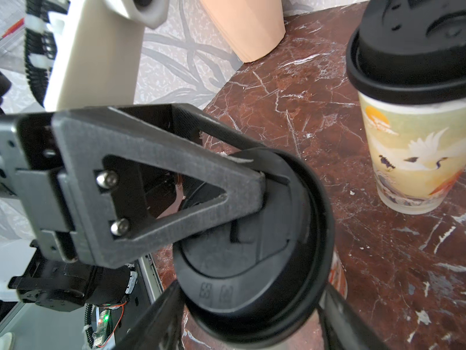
The side of the gripper that the black lid located at column 431, row 51 is on is the right.
Depth-wise, along the approach, the black lid located at column 431, row 51 lies in front of the fingers by 3.9 cm.
For the fingers to point right at the black lid located at column 431, row 51, the wrist-cam view says move up.
